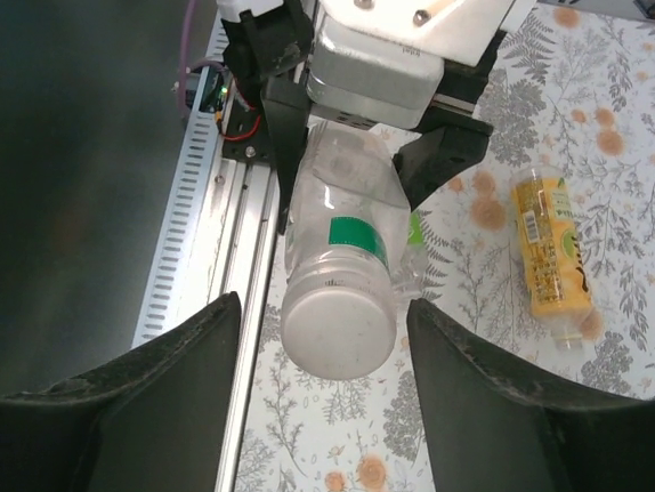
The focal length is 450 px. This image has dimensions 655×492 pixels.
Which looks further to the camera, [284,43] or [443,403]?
[284,43]

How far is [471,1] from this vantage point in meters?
0.128

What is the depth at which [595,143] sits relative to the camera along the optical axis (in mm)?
614

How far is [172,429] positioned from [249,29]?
16.67 inches

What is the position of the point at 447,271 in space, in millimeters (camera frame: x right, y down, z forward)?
(144, 30, 536)

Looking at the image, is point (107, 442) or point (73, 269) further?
point (73, 269)

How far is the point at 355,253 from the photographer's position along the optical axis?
164 mm

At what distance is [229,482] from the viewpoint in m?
0.444

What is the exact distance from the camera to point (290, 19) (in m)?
0.444

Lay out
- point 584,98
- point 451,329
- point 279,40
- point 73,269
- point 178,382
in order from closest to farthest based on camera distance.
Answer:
point 178,382 < point 451,329 < point 279,40 < point 73,269 < point 584,98

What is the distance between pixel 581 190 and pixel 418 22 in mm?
543

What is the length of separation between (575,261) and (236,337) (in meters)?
0.459

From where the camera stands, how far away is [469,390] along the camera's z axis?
84mm

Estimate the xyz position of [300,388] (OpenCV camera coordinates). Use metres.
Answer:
(-0.029, 0.153, 0.478)

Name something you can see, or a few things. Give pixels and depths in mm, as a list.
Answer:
- yellow bottle [549, 251]: 494 mm
- pale cap [338, 325]: 147 mm

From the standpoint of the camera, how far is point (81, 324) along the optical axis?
18.79 inches

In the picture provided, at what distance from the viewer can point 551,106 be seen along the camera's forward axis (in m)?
0.626

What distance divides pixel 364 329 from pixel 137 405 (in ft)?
0.290
